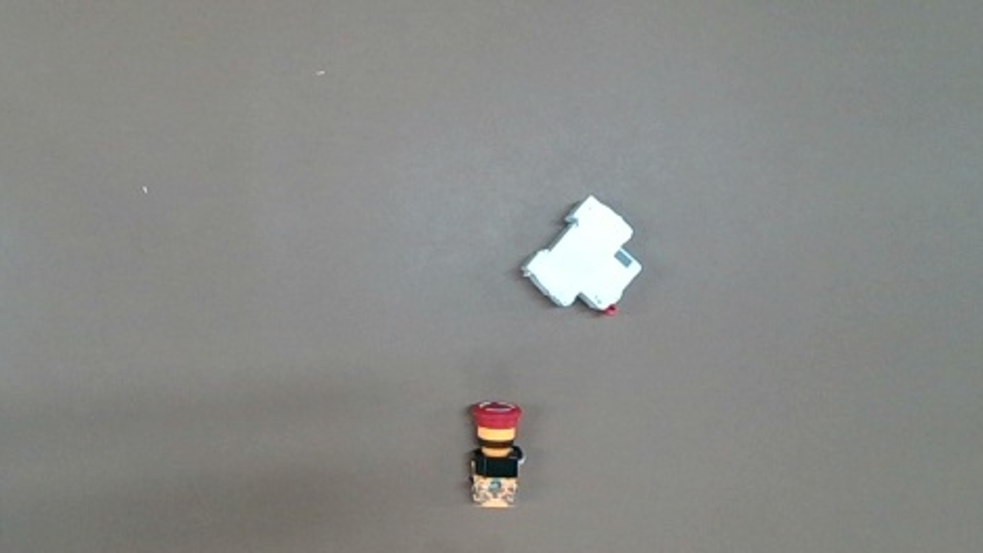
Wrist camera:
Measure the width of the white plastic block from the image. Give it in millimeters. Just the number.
78

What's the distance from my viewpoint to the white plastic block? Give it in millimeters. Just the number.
611

